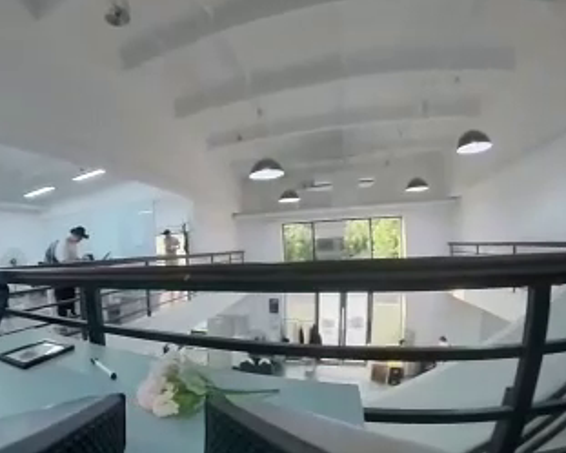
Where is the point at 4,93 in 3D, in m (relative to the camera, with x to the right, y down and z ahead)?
(-2.417, -1.422, 1.578)

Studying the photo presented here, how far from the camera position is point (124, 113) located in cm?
322.9

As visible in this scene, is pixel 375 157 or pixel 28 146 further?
pixel 375 157

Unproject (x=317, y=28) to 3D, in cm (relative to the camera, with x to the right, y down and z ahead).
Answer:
(59.1, -239.8, 323.0)

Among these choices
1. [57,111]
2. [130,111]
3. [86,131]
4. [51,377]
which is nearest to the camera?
[51,377]

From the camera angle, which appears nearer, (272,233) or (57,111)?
(57,111)

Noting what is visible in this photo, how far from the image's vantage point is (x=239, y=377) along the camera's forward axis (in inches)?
23.20

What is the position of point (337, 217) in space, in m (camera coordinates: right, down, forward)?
(1.203, -0.203, 6.447)

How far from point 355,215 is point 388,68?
3200 mm

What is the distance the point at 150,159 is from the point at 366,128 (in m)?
3.999

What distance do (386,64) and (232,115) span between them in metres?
2.466

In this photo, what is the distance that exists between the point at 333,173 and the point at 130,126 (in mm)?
4347

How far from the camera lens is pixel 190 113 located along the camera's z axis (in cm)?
408.9

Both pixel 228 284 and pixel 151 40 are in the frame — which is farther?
pixel 151 40

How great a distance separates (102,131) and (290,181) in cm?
427.6

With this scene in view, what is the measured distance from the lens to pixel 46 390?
378 mm

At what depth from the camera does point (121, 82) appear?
10.196ft

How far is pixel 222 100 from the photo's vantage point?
406.5cm

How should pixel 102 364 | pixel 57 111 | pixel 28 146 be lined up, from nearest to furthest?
pixel 102 364
pixel 28 146
pixel 57 111

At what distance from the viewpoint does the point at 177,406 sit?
396 millimetres

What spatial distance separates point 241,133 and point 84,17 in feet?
10.729

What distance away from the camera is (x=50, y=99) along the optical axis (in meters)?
2.103

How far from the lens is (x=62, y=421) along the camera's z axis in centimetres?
4.9
